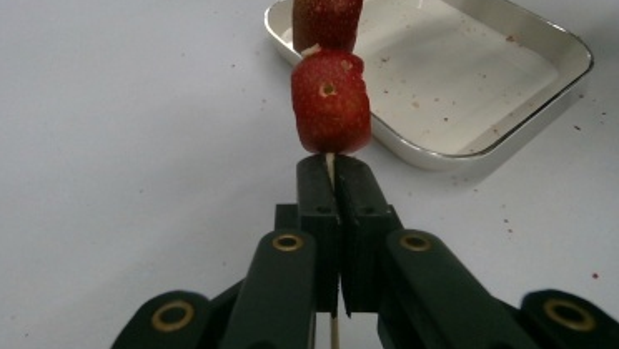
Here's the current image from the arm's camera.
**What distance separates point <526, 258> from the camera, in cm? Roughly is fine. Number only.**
15

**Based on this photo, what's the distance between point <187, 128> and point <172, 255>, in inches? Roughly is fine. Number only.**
3

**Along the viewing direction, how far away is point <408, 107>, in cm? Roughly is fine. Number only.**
19

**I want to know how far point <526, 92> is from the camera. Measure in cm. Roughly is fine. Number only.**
21

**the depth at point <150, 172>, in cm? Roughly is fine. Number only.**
16

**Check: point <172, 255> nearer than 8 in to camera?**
yes

